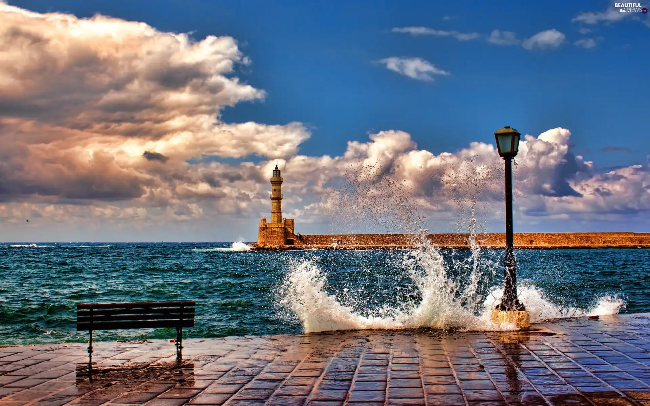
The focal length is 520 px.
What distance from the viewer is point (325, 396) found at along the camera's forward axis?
4965 mm

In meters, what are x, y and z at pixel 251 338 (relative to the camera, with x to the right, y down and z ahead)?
(-1.18, 2.18, 8.43)

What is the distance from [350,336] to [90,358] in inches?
152

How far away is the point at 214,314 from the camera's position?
15.9 metres

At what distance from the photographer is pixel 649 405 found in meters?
4.52

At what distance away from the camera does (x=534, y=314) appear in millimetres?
10383

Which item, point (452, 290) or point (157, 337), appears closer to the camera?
point (157, 337)

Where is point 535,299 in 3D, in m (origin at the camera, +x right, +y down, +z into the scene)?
(4.73, 2.18, 11.82)

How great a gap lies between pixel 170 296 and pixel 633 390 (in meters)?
19.5

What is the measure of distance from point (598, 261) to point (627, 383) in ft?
150

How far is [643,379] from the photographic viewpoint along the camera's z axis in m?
5.36

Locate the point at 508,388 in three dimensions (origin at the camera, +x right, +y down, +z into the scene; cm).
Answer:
(179, 181, 511)

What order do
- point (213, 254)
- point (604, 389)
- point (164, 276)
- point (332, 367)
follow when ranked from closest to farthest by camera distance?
point (604, 389) < point (332, 367) < point (164, 276) < point (213, 254)

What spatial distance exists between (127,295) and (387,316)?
12.8 meters

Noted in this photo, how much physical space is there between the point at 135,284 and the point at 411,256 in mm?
39018

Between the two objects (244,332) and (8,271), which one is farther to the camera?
(8,271)

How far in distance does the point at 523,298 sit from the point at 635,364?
589 centimetres

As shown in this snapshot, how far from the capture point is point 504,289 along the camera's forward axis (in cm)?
895

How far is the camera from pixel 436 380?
5.50 m

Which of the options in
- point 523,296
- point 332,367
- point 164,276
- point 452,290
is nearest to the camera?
point 332,367

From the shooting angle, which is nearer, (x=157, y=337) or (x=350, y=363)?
(x=350, y=363)

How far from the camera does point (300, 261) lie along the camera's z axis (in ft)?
163

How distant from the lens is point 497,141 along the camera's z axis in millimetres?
9086
